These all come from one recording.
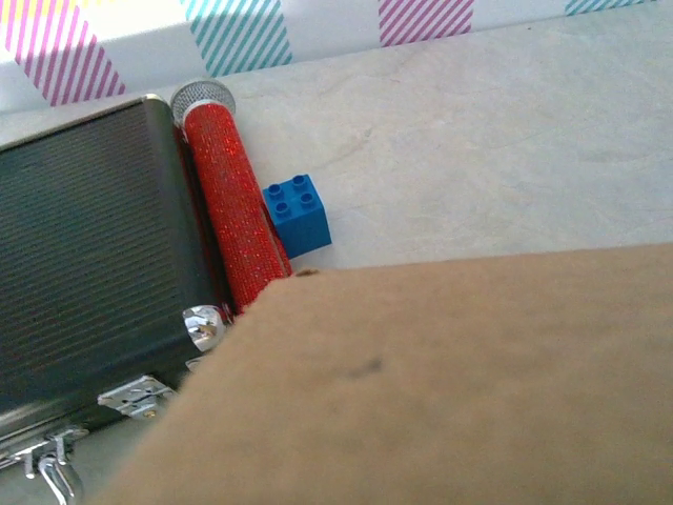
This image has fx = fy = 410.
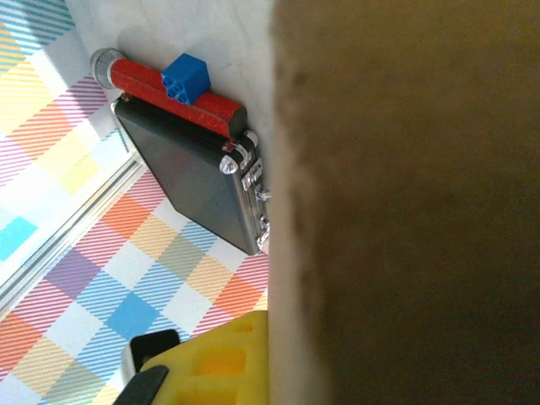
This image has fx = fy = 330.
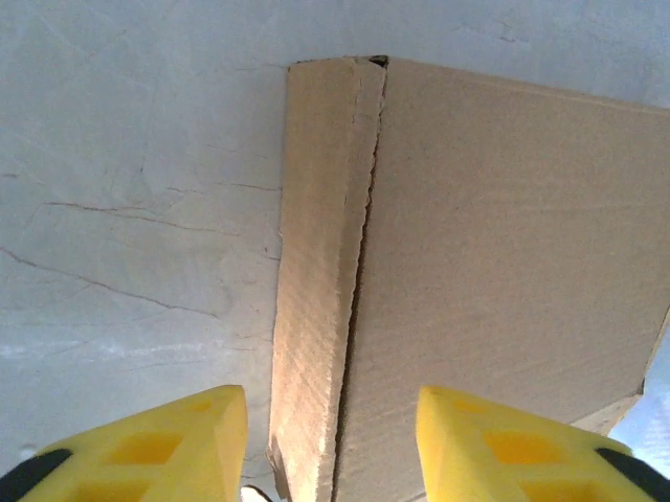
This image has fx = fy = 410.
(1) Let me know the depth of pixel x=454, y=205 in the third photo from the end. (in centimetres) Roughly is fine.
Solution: 28 centimeters.
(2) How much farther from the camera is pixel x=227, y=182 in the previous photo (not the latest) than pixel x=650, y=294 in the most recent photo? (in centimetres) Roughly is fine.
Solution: 21 centimeters.
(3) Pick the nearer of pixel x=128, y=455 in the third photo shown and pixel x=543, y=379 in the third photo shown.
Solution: Pixel x=128, y=455 in the third photo shown.
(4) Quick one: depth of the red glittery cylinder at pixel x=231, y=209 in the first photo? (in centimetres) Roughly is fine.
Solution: 25 centimeters.
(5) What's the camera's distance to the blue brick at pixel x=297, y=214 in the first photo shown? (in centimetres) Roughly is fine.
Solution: 25 centimeters.
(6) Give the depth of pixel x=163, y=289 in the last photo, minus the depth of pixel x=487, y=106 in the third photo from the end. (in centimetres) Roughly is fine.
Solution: -21 centimeters.
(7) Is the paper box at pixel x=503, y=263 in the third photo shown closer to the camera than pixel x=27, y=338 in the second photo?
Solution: Yes.
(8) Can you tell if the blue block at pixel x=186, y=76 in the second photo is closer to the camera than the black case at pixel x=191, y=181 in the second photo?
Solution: Yes.
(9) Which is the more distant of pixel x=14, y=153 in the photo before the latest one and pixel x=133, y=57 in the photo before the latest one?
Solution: Pixel x=14, y=153 in the photo before the latest one.
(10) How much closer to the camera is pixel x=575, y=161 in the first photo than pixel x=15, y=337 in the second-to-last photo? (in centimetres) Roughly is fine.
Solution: 41 centimeters.
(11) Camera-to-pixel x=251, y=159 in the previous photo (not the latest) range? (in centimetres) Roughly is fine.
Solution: 41 centimeters.
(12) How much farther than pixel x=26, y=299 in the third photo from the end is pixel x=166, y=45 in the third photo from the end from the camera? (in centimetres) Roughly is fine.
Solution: 19 centimeters.
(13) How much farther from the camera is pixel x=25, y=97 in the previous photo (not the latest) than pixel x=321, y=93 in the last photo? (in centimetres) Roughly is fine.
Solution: 37 centimeters.
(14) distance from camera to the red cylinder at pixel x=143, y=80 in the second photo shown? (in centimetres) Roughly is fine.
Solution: 40 centimeters.
